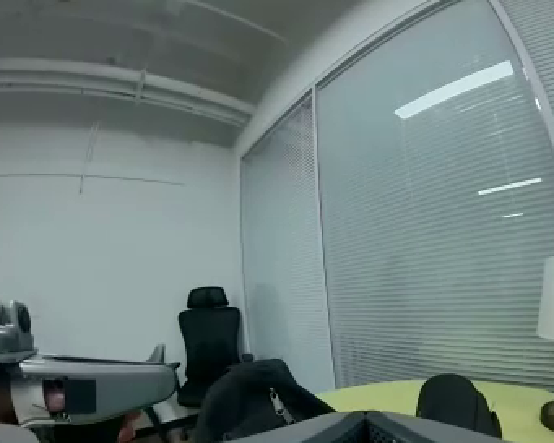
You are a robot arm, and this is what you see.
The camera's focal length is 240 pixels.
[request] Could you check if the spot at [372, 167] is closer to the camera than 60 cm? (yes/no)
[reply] No
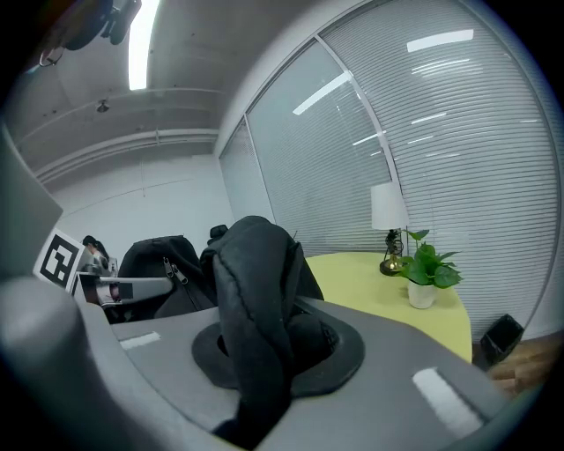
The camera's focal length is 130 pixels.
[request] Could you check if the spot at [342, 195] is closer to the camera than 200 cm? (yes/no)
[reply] Yes
